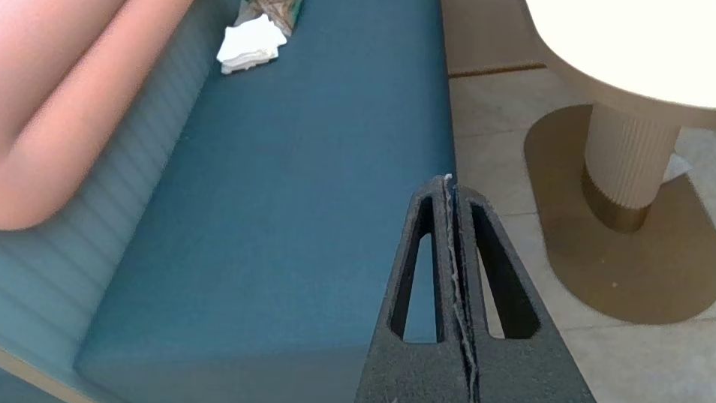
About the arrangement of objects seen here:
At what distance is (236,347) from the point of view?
1.975ft

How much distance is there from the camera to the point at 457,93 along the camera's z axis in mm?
1501

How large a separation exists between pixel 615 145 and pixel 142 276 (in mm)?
895

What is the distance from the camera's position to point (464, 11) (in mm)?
1460

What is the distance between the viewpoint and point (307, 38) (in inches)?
42.22

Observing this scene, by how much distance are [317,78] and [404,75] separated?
0.17m

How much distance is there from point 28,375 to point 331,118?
1.826ft

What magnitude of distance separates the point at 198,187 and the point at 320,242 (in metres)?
0.26

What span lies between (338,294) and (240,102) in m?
0.50

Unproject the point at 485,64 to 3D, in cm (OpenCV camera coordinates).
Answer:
(41.9, -44.8, 158.8)

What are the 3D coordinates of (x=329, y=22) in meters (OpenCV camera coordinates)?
(-0.061, -0.395, 1.098)

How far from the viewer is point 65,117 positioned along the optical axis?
2.116ft

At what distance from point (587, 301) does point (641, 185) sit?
0.27 meters

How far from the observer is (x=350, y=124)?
0.84 meters

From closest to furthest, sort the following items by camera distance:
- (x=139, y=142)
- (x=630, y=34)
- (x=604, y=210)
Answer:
1. (x=630, y=34)
2. (x=139, y=142)
3. (x=604, y=210)

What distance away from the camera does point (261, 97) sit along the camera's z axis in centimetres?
95.5

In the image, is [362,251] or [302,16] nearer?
[362,251]

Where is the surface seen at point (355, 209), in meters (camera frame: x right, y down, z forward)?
(-0.003, 0.012, 0.705)

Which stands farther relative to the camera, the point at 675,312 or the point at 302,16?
the point at 302,16

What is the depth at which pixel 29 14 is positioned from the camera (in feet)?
2.05

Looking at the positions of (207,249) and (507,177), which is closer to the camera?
(207,249)

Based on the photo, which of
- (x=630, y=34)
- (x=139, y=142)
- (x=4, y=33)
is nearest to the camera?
(x=630, y=34)

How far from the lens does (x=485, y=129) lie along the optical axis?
136.0cm
